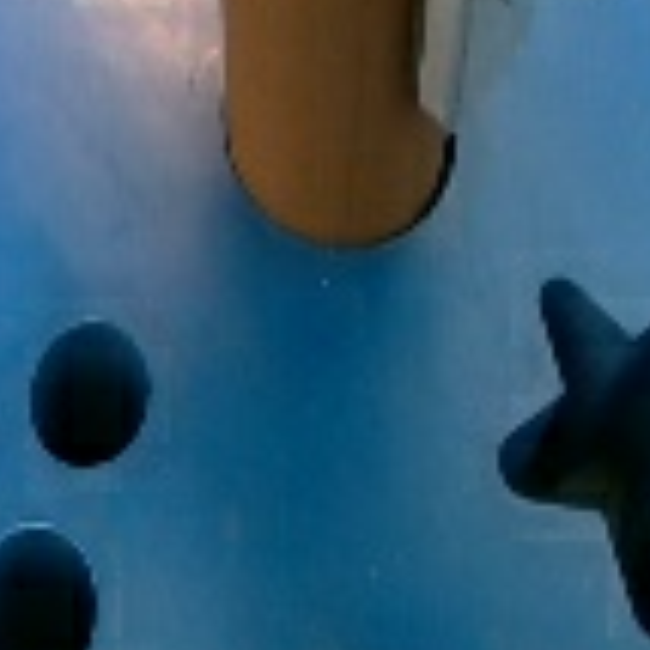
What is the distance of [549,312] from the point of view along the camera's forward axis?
17.1 cm

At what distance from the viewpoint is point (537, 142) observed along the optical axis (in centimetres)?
17.5

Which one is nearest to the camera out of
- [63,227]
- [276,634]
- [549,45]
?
[276,634]

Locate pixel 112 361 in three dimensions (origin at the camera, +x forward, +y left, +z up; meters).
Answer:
(0.159, 0.035, -0.004)

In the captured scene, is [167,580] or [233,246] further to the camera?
[233,246]

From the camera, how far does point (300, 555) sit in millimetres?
144

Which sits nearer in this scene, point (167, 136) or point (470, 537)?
point (470, 537)

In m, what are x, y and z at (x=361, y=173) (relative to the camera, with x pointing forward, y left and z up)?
(0.146, -0.006, 0.018)

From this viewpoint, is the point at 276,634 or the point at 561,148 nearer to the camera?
the point at 276,634

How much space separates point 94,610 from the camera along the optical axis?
0.140 m

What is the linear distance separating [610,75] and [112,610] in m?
0.117

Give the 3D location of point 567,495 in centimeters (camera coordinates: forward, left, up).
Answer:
(20.2, -5.0, -2.6)

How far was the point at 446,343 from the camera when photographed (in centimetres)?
15.8

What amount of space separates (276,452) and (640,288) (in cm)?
6.7

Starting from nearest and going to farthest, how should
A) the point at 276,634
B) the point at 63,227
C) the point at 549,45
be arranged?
the point at 276,634, the point at 63,227, the point at 549,45

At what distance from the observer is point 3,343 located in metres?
0.151

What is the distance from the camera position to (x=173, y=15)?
17.9 cm

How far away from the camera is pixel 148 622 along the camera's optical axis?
0.453 feet

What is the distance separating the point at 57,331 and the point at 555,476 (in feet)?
0.338

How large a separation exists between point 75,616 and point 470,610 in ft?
0.209

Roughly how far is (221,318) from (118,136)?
0.110 ft

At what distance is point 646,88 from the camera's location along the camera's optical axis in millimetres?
182
